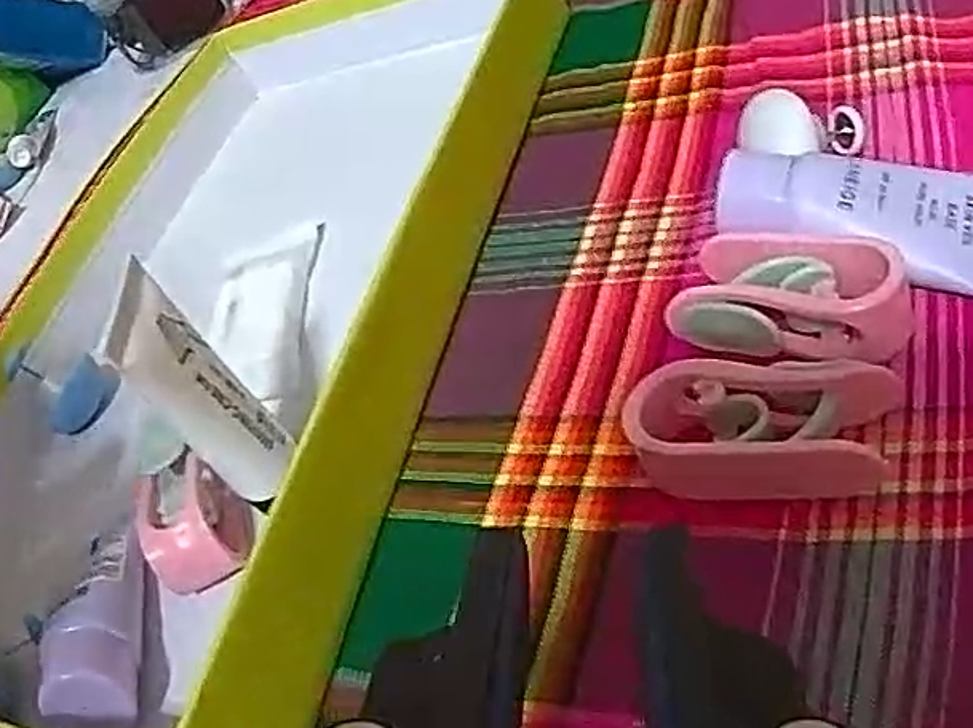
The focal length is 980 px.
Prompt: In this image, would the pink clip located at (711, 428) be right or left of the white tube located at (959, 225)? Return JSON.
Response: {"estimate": "left"}

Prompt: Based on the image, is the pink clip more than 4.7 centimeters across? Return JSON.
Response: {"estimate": false}

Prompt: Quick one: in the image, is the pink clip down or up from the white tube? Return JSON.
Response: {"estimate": "down"}

